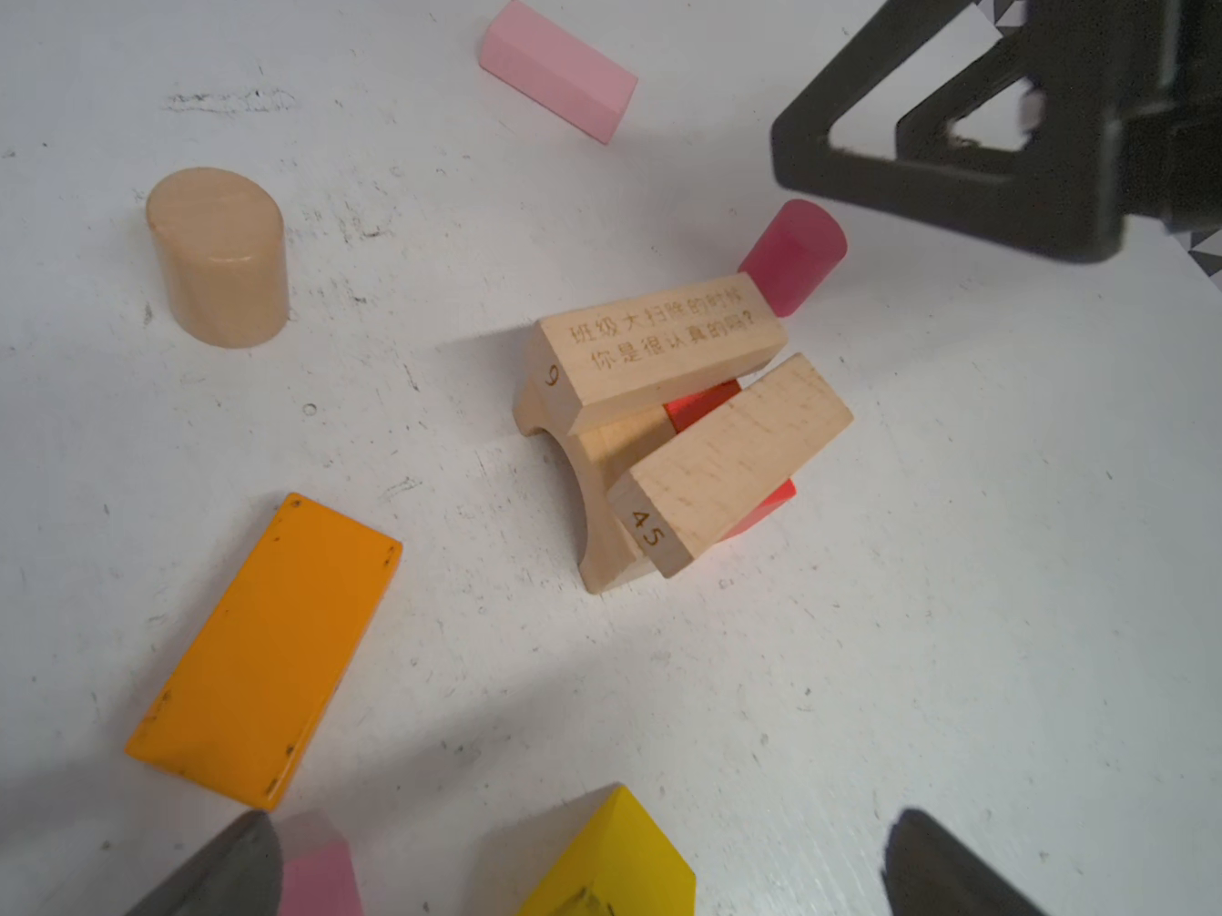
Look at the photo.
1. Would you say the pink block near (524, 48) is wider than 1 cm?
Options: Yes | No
Yes
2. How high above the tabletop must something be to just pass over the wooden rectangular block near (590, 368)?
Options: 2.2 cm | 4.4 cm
4.4 cm
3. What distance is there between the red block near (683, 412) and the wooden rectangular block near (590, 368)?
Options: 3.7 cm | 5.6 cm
3.7 cm
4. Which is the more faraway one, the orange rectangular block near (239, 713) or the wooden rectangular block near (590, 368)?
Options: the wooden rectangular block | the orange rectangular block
the wooden rectangular block
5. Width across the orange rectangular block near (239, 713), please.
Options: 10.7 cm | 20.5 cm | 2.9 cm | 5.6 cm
2.9 cm
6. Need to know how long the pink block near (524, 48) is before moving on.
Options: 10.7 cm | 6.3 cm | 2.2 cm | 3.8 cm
6.3 cm
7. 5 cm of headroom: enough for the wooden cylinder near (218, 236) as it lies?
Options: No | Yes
Yes
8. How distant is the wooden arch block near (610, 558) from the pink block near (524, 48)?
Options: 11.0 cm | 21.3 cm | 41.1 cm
21.3 cm
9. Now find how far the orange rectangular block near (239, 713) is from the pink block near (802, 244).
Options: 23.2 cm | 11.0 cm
23.2 cm
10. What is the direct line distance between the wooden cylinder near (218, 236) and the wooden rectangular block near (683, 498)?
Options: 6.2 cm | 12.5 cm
12.5 cm
